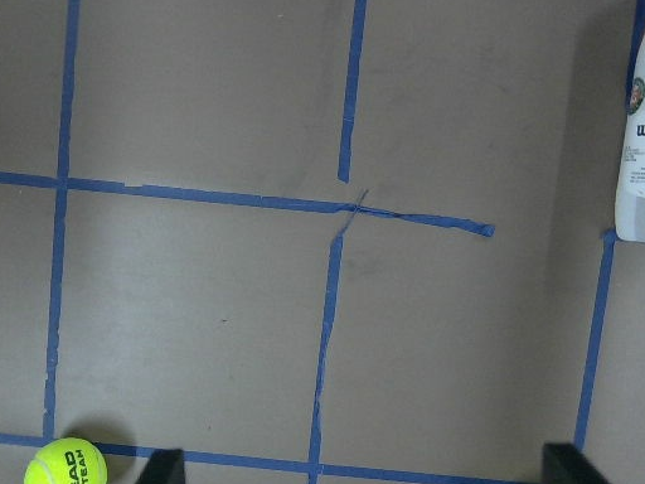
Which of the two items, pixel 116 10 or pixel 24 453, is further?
pixel 24 453

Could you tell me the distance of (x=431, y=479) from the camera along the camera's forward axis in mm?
534

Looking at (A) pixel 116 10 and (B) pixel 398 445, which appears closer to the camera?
(A) pixel 116 10

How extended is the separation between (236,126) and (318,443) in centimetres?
29.3

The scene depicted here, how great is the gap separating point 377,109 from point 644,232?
0.236 metres

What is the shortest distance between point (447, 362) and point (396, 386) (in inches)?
2.01

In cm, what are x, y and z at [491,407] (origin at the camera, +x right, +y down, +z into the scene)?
(15.3, 15.0, 53.0)

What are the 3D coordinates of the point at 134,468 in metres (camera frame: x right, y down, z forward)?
(-0.173, 0.208, 0.532)

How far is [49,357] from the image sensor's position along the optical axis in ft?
1.714

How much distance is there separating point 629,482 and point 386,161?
36.9 cm

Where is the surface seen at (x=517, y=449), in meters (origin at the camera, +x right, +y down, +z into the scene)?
(0.177, 0.189, 0.533)

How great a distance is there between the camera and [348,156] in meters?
0.509

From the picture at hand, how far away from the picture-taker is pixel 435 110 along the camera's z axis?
0.507 m

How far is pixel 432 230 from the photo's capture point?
515mm

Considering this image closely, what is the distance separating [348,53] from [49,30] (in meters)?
0.256

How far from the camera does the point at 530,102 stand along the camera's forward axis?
0.508 meters

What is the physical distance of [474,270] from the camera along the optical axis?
1.702 feet

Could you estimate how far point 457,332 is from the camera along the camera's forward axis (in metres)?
0.523

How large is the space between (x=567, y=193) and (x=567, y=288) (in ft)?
0.274

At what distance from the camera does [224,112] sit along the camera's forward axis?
1.657ft
